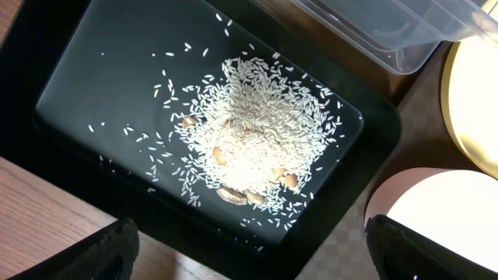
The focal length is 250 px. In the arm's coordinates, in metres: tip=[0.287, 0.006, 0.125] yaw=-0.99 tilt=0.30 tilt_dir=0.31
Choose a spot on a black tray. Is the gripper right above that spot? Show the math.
Black tray: at (36, 40)
Where the gripper would land: (237, 154)
Gap right in the picture ≈ -0.144 m
Gap up in the picture ≈ 0.089 m
Picture right, in the arm's axes = (cos(yaw), sin(yaw)) = (cos(-0.99), sin(-0.99)) = (0.549, -0.836)
Picture up, in the arm's axes = (-sin(yaw), cos(yaw)) = (0.836, 0.549)
Move = gap right × picture right + gap up × picture up = -0.144 × (0.549, -0.836) + 0.089 × (0.836, 0.549) = (-0.005, 0.169) m
New position = tip + move = (0.287, 0.006) + (-0.005, 0.169) = (0.282, 0.175) m
Distance to move = √((-0.005)² + 0.169²) = 0.169 m
Lined up (within 0.02 m)? 0.169 ≥ 0.02, so no
